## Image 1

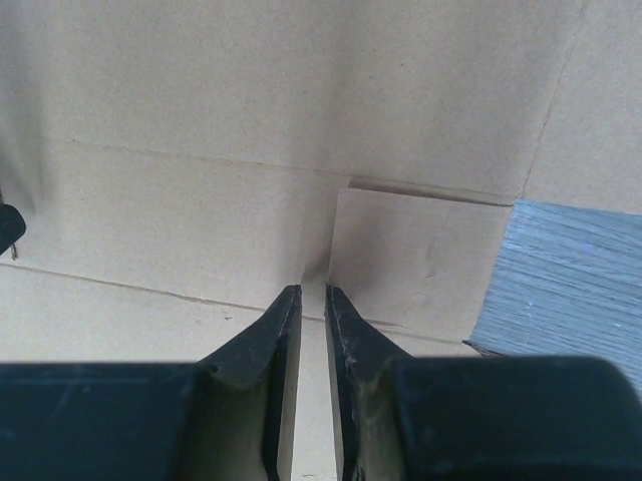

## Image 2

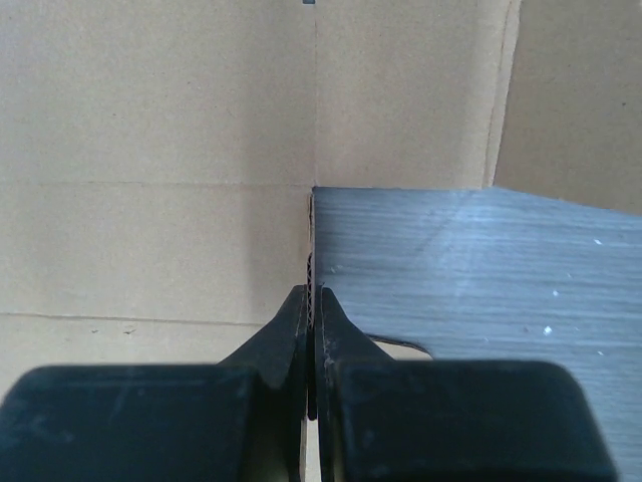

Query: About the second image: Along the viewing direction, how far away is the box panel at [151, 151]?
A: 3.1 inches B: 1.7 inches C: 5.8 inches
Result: C: 5.8 inches
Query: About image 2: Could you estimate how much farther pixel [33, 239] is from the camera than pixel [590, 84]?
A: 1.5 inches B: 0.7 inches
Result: A: 1.5 inches
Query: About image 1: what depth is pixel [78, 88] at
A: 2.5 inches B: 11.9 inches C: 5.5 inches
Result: C: 5.5 inches
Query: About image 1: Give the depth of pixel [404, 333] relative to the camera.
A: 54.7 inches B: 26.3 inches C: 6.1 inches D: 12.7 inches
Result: C: 6.1 inches
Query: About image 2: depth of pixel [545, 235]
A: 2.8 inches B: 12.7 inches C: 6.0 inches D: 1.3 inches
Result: C: 6.0 inches
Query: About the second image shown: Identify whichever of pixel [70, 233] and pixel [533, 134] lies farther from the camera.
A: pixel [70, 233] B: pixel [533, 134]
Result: A: pixel [70, 233]
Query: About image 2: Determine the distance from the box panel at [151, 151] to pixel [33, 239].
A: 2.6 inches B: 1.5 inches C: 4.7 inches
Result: A: 2.6 inches
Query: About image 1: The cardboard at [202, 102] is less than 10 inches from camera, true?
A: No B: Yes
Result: B: Yes
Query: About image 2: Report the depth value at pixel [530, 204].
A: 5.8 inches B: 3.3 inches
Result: A: 5.8 inches
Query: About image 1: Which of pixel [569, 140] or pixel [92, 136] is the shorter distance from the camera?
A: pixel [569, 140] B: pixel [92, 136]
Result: A: pixel [569, 140]
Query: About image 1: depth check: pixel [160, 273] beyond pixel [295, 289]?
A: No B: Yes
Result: B: Yes
